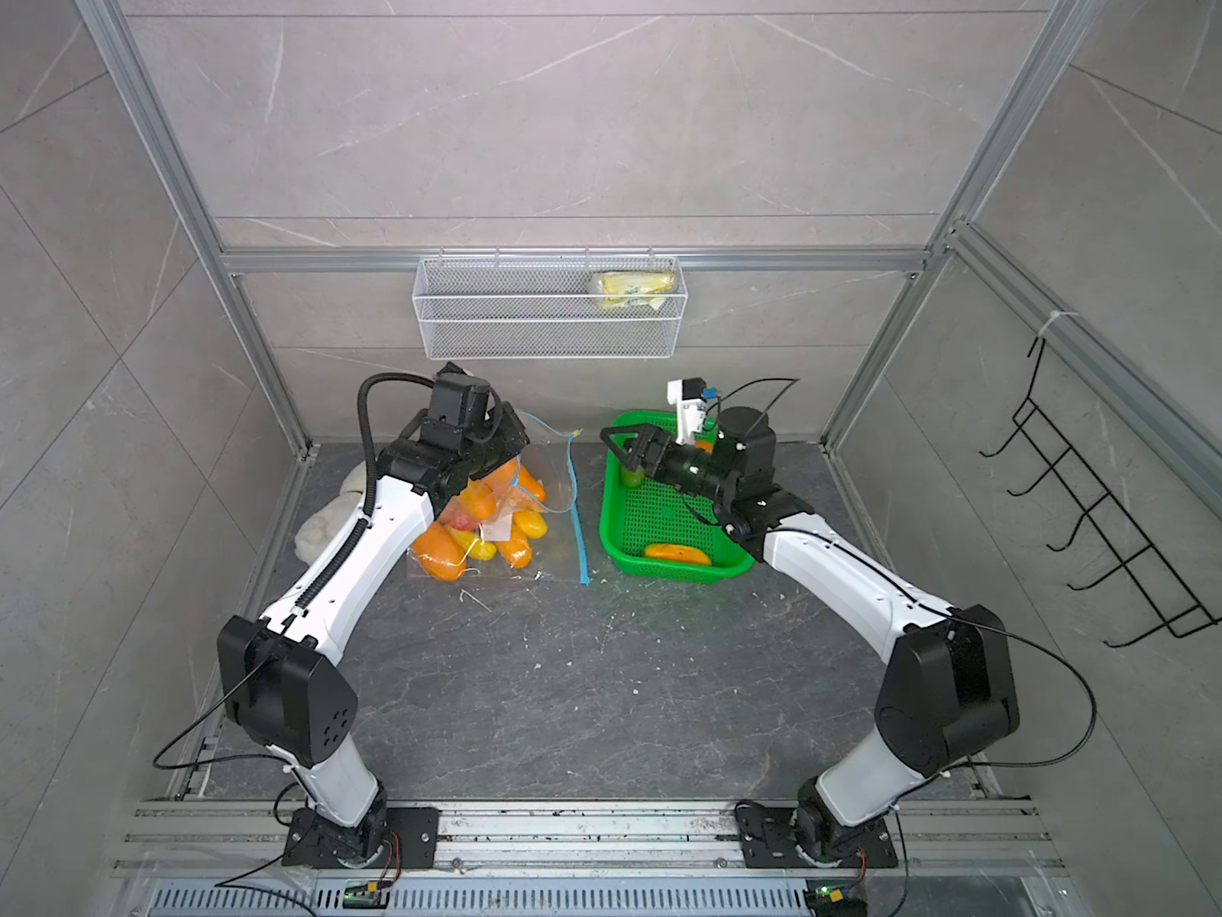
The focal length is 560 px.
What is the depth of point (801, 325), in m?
1.06
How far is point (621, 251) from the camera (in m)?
0.93
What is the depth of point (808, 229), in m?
0.92
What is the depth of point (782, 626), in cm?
95.6
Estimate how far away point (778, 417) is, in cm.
123.7
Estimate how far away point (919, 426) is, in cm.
101.4
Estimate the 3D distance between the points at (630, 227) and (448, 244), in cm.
30.2
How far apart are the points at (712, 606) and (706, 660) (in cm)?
10.6
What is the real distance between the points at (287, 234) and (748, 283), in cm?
79.1
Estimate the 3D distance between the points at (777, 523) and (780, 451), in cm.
67.9
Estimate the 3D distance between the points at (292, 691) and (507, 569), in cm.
54.0
